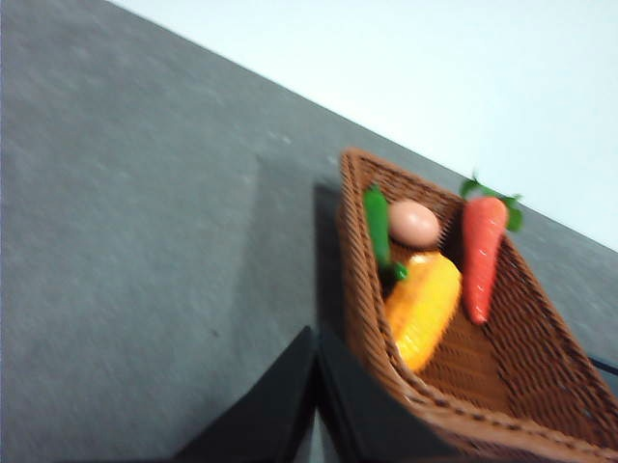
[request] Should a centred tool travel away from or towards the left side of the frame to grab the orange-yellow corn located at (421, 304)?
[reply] Away from.
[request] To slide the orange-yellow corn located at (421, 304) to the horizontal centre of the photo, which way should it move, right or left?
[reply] Left.
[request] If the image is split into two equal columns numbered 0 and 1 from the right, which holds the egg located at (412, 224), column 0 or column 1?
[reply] Column 0.
